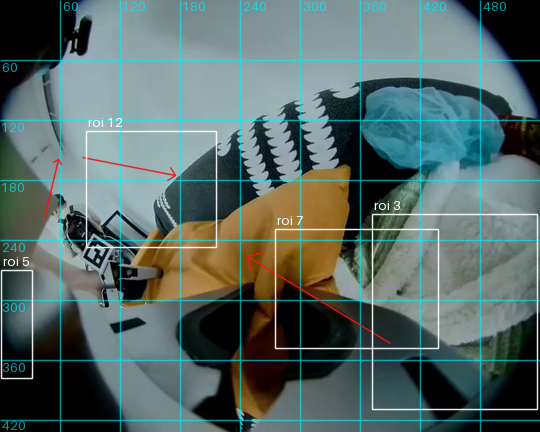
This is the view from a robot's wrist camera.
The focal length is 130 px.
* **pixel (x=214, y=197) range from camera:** 0.341 meters
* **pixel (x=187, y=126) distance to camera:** 0.274 meters
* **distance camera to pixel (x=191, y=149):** 0.332 meters
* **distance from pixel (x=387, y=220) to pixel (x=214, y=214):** 0.417 meters
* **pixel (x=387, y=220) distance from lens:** 0.142 meters
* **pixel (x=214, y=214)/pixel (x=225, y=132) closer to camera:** pixel (x=225, y=132)
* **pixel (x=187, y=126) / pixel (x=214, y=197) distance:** 0.223 meters
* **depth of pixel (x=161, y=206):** 0.521 meters
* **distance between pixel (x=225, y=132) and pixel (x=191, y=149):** 0.145 meters
